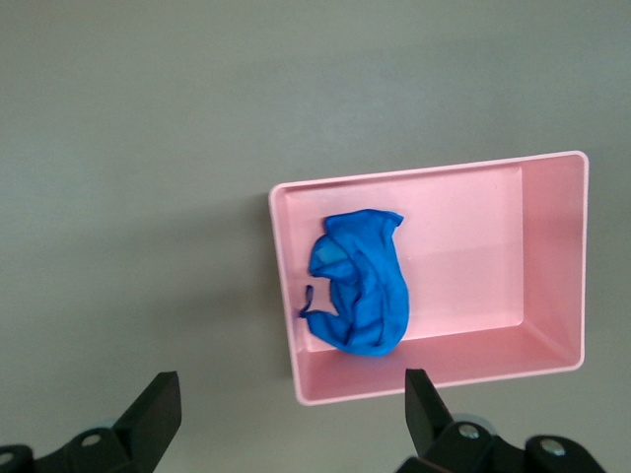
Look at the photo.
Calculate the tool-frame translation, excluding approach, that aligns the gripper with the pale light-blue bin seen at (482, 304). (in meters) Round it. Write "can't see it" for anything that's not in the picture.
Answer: can't see it
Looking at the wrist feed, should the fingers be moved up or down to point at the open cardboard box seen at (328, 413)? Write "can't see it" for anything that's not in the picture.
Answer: can't see it
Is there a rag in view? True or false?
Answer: true
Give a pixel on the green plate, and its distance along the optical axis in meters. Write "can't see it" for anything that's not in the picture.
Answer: can't see it
